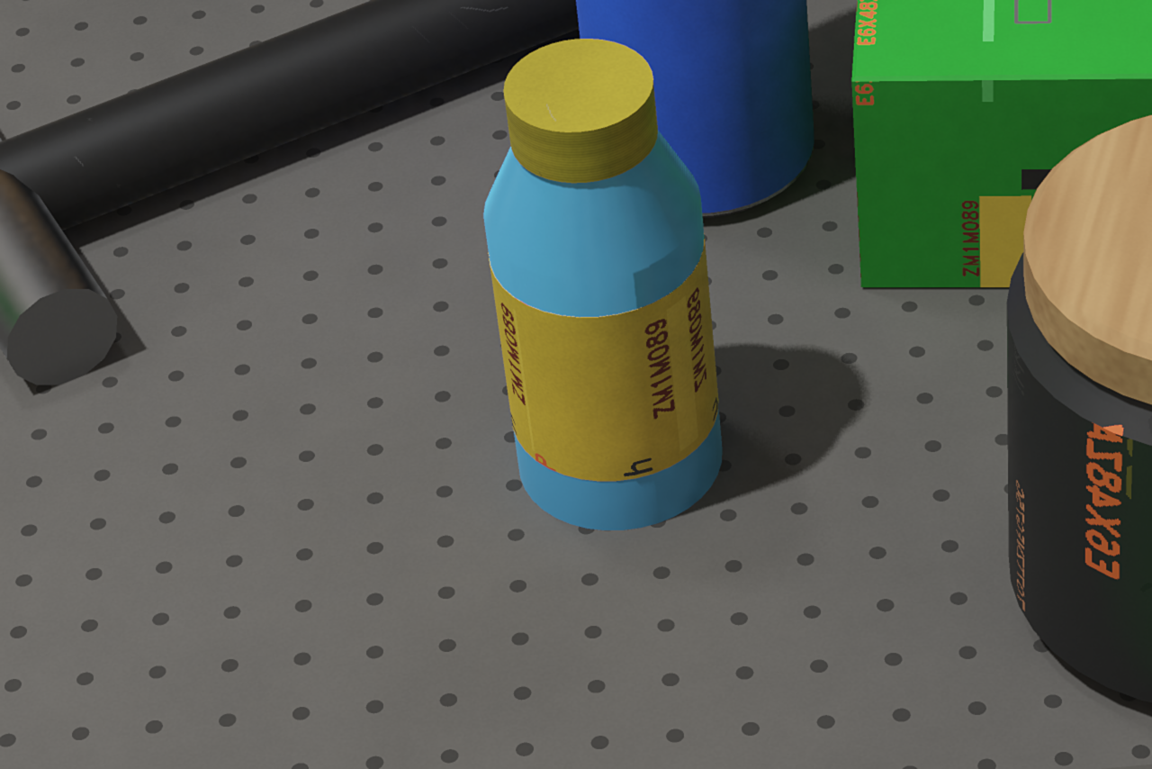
Q1. is the spot at [1044, 201] behind the spot at [106, 29] depth-wise
Answer yes or no.
A1. No.

Q2. Please give distance of the bottle at [601, 294] from the spot at [1044, 201]. I need it in mm.
A2. 93mm.

Q3. The bottle at [601, 294] — depth? I need it in mm.
A3. 705mm.

